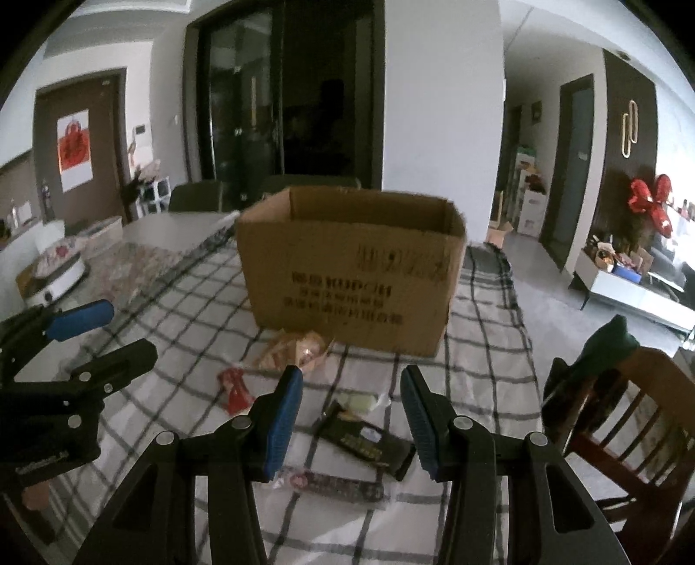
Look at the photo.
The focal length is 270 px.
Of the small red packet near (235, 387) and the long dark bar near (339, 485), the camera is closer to the long dark bar.
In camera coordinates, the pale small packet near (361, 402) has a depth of 237 millimetres.
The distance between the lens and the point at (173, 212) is 910 millimetres.
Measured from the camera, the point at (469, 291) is 413 millimetres away.
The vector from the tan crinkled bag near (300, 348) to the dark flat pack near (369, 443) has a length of 114 millimetres.
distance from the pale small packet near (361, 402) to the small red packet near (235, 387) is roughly 123 millimetres
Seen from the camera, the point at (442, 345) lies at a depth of 311 millimetres.
